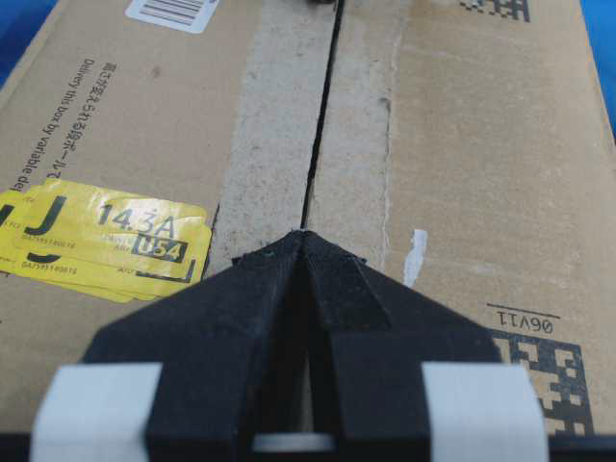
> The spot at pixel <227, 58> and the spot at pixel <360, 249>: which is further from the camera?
the spot at pixel <227, 58>
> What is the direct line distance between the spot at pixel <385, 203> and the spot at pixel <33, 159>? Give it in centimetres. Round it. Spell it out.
eleven centimetres
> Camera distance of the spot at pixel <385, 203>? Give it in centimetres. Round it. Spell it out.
twenty centimetres
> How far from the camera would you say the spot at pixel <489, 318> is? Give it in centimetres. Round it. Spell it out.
eighteen centimetres
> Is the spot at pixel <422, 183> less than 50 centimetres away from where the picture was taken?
yes
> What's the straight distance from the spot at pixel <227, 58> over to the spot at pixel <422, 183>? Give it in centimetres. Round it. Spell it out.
nine centimetres
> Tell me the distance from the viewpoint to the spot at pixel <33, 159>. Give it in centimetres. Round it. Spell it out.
nineteen centimetres
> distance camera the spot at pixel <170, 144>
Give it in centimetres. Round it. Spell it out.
twenty centimetres
